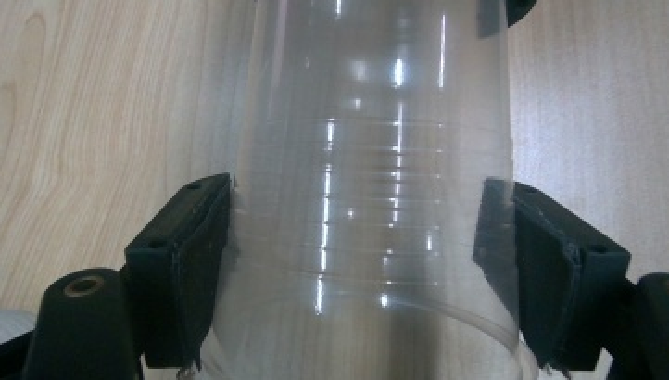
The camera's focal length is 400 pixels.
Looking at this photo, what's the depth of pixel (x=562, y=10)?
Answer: Close to 16.7 cm.
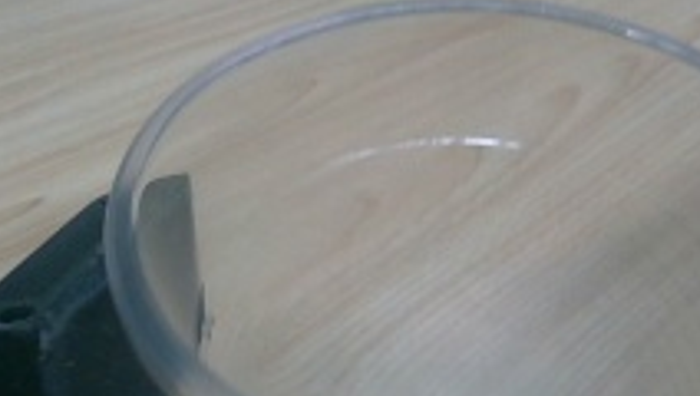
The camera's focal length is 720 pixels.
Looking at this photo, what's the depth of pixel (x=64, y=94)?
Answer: Close to 25.8 cm.
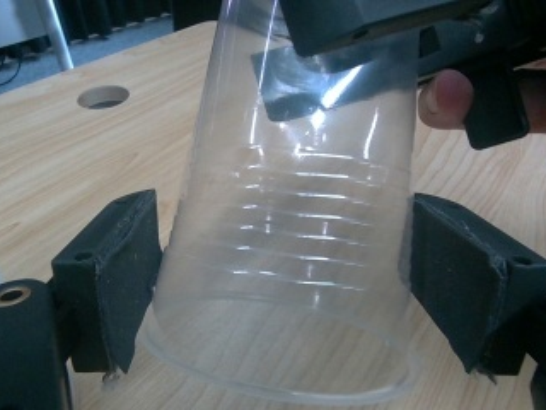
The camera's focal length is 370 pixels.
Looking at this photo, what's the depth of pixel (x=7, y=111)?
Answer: Close to 32.9 cm.
